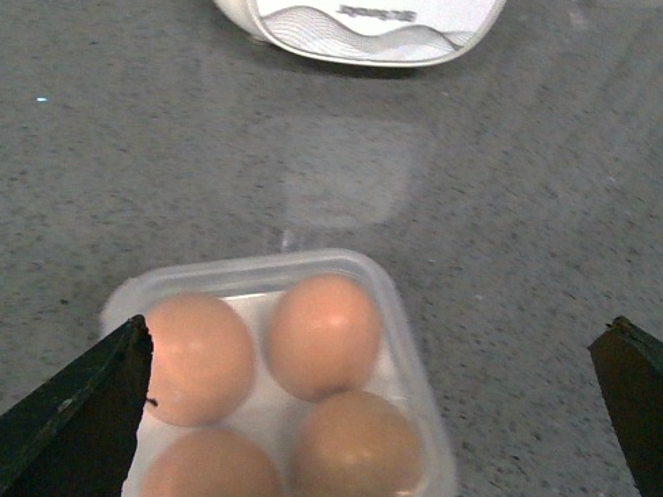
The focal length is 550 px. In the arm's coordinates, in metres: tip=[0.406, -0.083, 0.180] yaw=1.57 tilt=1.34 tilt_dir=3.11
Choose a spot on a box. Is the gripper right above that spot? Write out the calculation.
Box: at (277, 409)
Where the gripper would land: (324, 487)
Error right in the picture: about -0.015 m
Error up in the picture: about 0.031 m
Picture right, in the arm's axes = (cos(yaw), sin(yaw)) = (cos(1.57), sin(1.57)) = (0.001, 1.000)
Picture up, in the arm's axes = (-sin(yaw), cos(yaw)) = (-1.000, 0.001)
Move = error right * picture right + error up * picture up = -0.015 * (0.001, 1.000) + 0.031 * (-1.000, 0.001) = (-0.031, -0.015) m
New position = tip + move = (0.406, -0.083) + (-0.031, -0.015) = (0.375, -0.098) m
Length of the move = sqrt((-0.031)^2 + (-0.015)^2) = 0.034 m
Lined up (within 0.02 m)? 0.034 >= 0.02, so no
